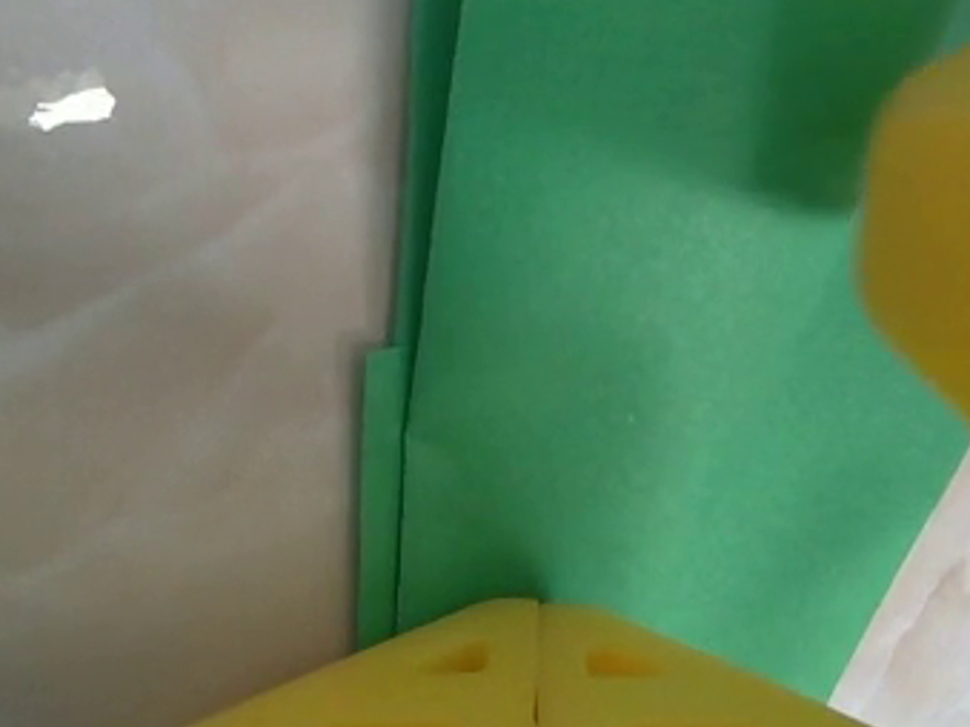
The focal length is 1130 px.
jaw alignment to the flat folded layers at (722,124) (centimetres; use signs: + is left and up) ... (-1.5, +4.0)
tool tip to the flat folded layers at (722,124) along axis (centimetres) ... 1.9
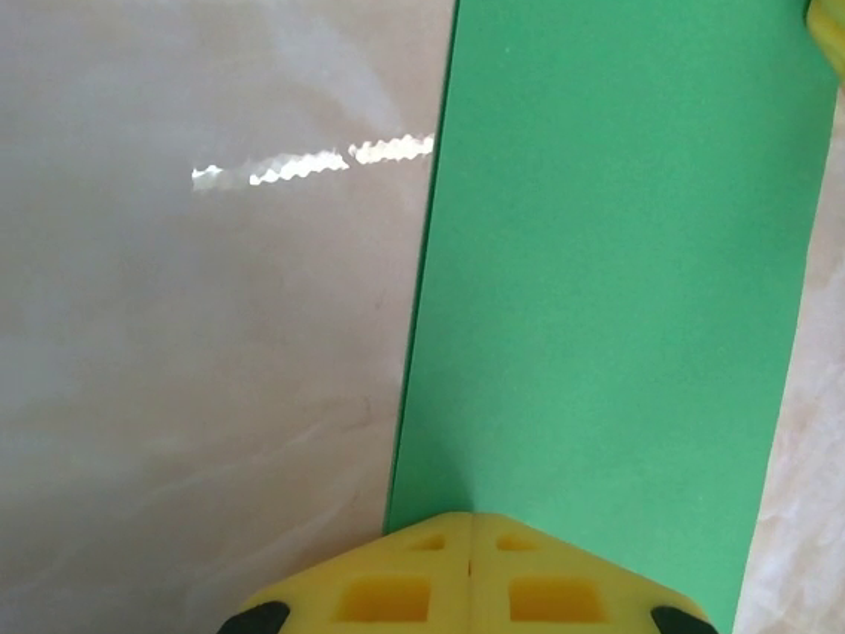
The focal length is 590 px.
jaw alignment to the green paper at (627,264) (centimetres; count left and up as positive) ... (-2.6, +3.9)
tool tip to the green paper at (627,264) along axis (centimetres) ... 2.3
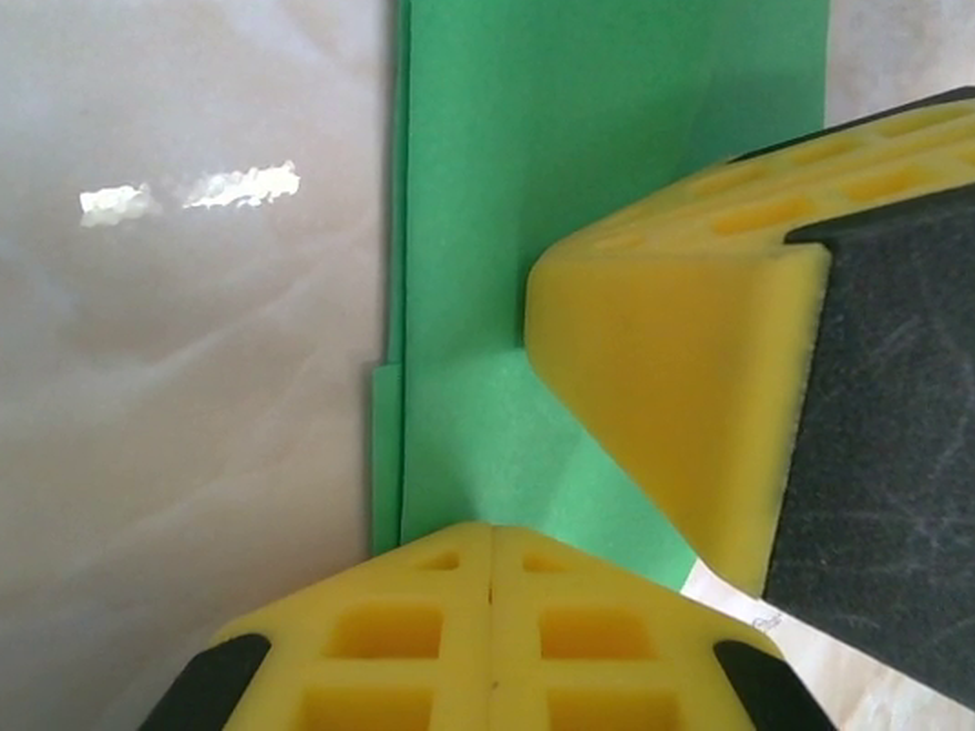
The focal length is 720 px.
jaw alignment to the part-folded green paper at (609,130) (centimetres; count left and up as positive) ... (-1.6, +4.9)
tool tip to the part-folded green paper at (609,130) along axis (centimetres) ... 3.0
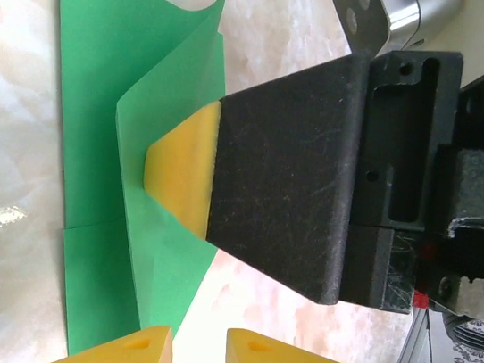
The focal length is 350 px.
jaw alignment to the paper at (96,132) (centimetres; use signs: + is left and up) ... (+3.7, +4.3)
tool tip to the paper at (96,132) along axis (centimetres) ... 5.6
